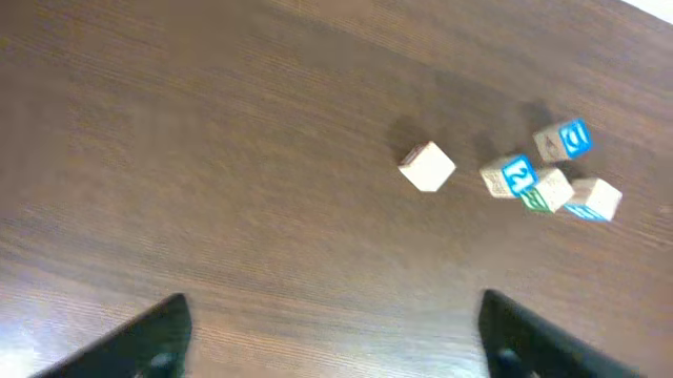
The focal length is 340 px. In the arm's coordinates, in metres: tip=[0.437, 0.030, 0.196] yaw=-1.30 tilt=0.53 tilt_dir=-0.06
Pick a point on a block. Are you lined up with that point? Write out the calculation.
Block: pixel (564, 141)
Spot straight below the gripper: (290, 238)
Offset right in the picture ≈ 0.252 m
Offset up in the picture ≈ 0.092 m
Picture right, in the arm's axes = (cos(yaw), sin(yaw)) = (cos(-1.30), sin(-1.30)) = (0.267, -0.964)
Picture up, in the arm's axes = (-sin(yaw), cos(yaw)) = (0.964, 0.267)
Move = offset right × picture right + offset up × picture up = 0.252 × (0.267, -0.964) + 0.092 × (0.964, 0.267) = (0.156, -0.218) m
New position = tip + move = (0.437, 0.030) + (0.156, -0.218) = (0.593, -0.188) m
Length of the move = √(0.156² + (-0.218)²) = 0.268 m
Lined up (within 0.02 m)? 0.268 ≥ 0.02, so no
